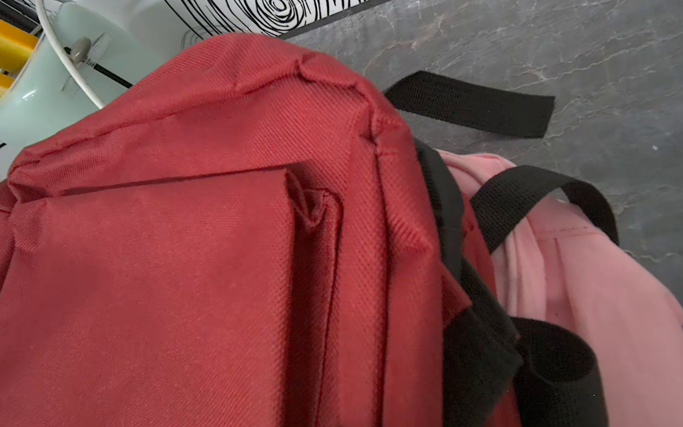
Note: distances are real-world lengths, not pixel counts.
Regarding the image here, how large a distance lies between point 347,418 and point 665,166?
0.193m

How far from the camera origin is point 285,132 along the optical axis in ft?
0.389

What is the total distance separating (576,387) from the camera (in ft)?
0.358

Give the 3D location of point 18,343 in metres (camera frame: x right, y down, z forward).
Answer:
(-0.162, 0.061, 0.206)

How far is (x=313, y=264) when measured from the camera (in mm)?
105

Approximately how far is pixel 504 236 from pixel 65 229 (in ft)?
0.714

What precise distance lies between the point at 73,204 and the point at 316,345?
17.1 centimetres

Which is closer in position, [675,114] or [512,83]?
[675,114]

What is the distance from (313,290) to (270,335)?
0.053 feet

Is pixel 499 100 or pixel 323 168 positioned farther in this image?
pixel 499 100

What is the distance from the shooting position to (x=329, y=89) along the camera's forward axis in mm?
110

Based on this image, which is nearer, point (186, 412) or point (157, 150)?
point (186, 412)

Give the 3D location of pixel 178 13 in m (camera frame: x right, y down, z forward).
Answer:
(-0.229, -0.268, 0.542)

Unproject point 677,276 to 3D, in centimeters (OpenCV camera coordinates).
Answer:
(15.3, 2.7, 15.0)

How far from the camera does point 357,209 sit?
3.79 inches

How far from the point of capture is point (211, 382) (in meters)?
0.114

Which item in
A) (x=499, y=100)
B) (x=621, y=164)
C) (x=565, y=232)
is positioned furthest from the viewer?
(x=499, y=100)

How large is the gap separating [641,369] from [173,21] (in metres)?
0.643

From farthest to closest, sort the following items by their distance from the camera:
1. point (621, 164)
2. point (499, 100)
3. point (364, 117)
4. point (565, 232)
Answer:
1. point (499, 100)
2. point (621, 164)
3. point (565, 232)
4. point (364, 117)

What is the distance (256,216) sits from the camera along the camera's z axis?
113 mm

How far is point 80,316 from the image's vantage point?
173 mm

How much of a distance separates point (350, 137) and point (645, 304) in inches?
4.93

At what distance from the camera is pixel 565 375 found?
0.368 feet
